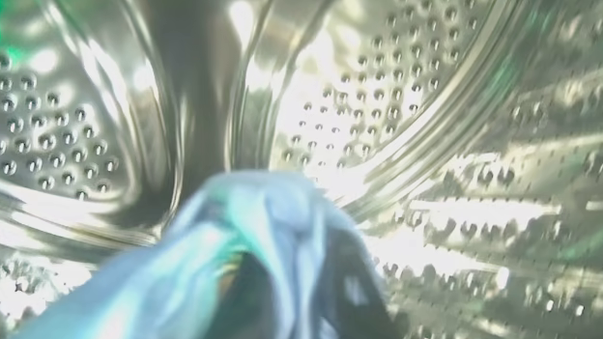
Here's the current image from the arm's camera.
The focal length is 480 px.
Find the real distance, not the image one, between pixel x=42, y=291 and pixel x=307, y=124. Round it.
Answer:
22 centimetres
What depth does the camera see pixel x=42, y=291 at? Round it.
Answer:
33 centimetres
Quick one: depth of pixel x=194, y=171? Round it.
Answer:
36 centimetres
